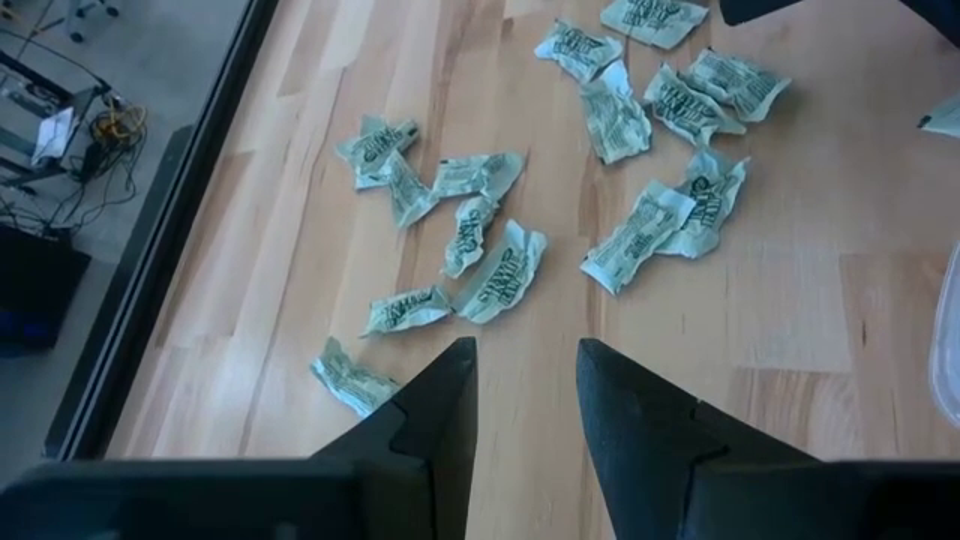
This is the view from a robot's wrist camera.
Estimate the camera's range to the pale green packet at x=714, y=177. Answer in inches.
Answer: ~8.8 inches.
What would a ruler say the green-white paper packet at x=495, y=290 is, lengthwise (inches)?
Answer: ~2.2 inches.
